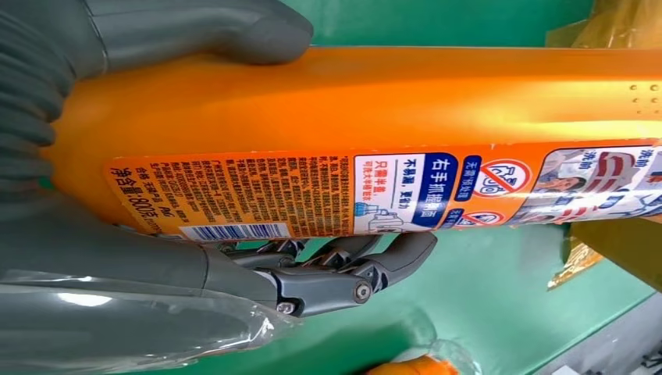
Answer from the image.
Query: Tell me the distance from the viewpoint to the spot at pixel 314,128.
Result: Around 99 mm.
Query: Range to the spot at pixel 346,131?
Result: Around 100 mm.
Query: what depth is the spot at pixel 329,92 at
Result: Around 97 mm.
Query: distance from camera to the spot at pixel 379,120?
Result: Around 99 mm.
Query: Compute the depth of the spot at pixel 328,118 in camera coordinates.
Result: Around 98 mm.
